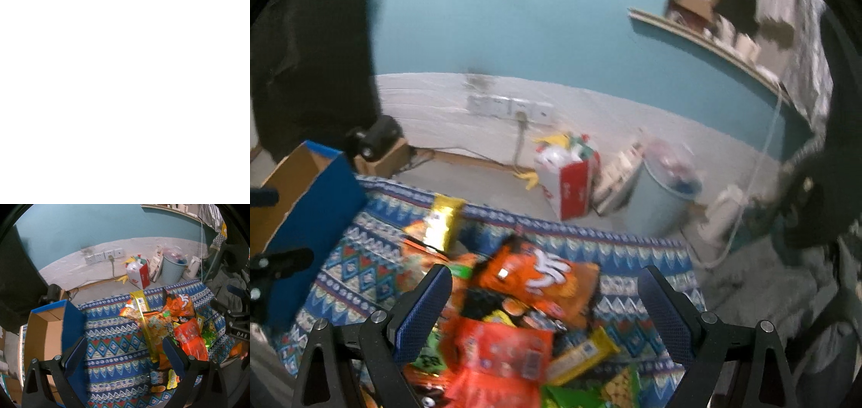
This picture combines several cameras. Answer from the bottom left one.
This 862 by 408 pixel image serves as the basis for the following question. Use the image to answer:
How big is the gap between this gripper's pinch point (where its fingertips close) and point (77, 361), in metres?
0.072

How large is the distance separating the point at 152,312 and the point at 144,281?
61.2 centimetres

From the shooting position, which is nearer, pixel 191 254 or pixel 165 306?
pixel 165 306

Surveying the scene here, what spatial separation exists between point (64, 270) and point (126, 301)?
748 mm

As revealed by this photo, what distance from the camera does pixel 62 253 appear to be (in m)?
0.569

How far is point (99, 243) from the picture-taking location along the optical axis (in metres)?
0.611

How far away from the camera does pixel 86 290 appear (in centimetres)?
93.2

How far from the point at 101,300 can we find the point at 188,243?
1076 millimetres

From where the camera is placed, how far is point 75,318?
257 millimetres

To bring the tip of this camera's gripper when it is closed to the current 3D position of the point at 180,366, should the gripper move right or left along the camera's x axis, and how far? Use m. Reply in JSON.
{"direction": "right", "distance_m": 0.048}

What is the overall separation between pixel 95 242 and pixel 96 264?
0.727ft

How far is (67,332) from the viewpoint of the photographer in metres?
0.207

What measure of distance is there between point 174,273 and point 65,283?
1074mm

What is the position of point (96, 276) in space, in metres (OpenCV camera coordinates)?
(-0.277, -0.325, 0.884)

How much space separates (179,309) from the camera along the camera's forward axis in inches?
10.27

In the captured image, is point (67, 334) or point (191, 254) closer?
point (67, 334)

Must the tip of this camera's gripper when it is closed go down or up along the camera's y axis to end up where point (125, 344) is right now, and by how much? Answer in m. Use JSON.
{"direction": "down", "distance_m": 0.072}

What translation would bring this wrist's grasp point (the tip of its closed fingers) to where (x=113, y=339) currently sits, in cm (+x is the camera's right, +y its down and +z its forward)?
(-3.3, 6.0, 16.2)

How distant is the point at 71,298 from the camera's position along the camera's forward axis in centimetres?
89.9

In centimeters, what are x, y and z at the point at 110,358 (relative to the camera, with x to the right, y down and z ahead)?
(-4.1, 14.4, 25.8)

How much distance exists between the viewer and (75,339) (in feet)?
0.786

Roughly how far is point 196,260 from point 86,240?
3.558 ft

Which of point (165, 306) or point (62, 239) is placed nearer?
point (165, 306)

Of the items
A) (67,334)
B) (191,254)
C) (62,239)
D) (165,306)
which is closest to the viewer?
(67,334)

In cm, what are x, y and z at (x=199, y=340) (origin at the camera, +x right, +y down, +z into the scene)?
(22.7, 9.3, 21.1)

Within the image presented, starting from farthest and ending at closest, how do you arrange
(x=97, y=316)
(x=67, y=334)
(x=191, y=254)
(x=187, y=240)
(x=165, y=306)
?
(x=191, y=254)
(x=187, y=240)
(x=97, y=316)
(x=165, y=306)
(x=67, y=334)

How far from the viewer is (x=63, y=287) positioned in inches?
33.93
